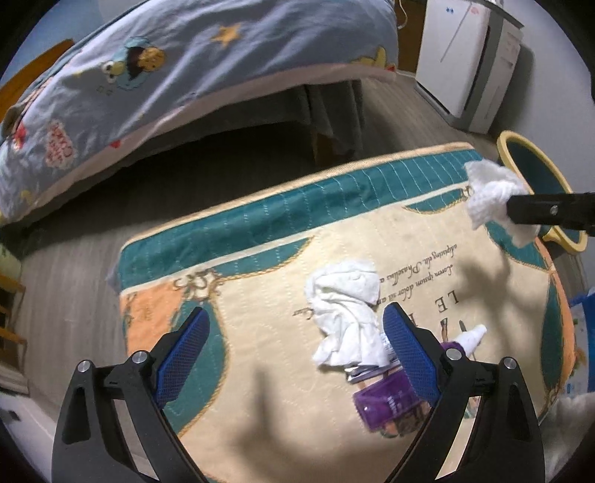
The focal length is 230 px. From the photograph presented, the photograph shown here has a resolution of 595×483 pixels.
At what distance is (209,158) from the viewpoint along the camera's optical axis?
2.027 feet

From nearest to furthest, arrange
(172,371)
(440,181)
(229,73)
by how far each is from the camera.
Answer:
1. (172,371)
2. (440,181)
3. (229,73)

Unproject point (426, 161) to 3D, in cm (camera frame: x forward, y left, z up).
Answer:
(24.5, -16.4, 10.3)

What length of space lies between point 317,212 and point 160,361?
7.10 inches

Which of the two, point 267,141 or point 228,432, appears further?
point 267,141

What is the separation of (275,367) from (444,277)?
16.7cm

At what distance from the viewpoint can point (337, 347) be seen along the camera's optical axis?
0.147 metres

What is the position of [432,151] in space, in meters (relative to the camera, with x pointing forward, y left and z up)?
(0.254, -0.183, 0.122)

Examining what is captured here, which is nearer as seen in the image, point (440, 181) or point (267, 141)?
point (440, 181)

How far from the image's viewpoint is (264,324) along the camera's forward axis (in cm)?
17.3

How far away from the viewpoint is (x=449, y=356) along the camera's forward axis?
63 millimetres

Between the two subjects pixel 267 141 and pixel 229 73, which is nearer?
pixel 229 73

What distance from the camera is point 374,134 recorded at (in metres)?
0.638

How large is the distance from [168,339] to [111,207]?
0.762m

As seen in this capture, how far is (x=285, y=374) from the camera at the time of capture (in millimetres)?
153

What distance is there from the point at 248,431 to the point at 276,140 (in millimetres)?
673

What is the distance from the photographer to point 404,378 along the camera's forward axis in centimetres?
12.4

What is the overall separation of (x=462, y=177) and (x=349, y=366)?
264 mm

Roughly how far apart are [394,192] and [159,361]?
244mm

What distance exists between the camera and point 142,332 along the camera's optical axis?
0.169 meters

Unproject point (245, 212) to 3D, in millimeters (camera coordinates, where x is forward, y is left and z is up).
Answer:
(210, 49, 27)

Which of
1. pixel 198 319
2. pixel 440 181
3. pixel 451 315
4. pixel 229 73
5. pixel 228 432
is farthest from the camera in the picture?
pixel 229 73

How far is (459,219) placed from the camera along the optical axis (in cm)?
20.6
